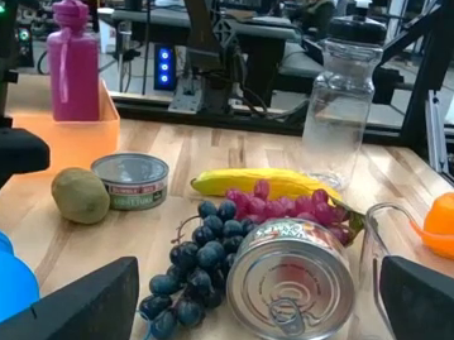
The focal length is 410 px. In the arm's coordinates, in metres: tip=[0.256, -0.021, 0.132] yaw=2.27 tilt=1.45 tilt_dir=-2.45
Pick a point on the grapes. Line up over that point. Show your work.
Grapes: at (202, 253)
Spot straight below the gripper: below the image
Offset right in the image ~ -0.016 m
Offset up in the image ~ 0.166 m
Image right, in the arm's axes = (cos(yaw), sin(yaw)) = (cos(2.27), sin(2.27)) = (-0.644, 0.765)
Image up, in the arm's axes = (-sin(yaw), cos(yaw)) = (-0.765, -0.644)
Move = offset right * image right + offset up * image up = -0.016 * (-0.644, 0.765) + 0.166 * (-0.765, -0.644) = (-0.117, -0.119) m
New position = tip + move = (0.256, -0.021) + (-0.117, -0.119) = (0.139, -0.140) m
Length of the move = sqrt((-0.117)**2 + (-0.119)**2) = 0.167 m
Lined up to begin with (within 0.02 m)? 0.167 >= 0.02, so no
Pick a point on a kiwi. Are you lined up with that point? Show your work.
Kiwi: at (80, 194)
Spot straight below the gripper: below the image
Offset right in the image ~ -0.138 m
Offset up in the image ~ 0.261 m
Image right, in the arm's axes = (cos(yaw), sin(yaw)) = (cos(2.27), sin(2.27)) = (-0.644, 0.765)
Image up, in the arm's axes = (-sin(yaw), cos(yaw)) = (-0.765, -0.644)
Move = offset right * image right + offset up * image up = -0.138 * (-0.644, 0.765) + 0.261 * (-0.765, -0.644) = (-0.111, -0.274) m
New position = tip + move = (0.256, -0.021) + (-0.111, -0.274) = (0.145, -0.295) m
Length of the move = sqrt((-0.111)**2 + (-0.274)**2) = 0.296 m
Lined up (within 0.02 m)? 0.296 >= 0.02, so no
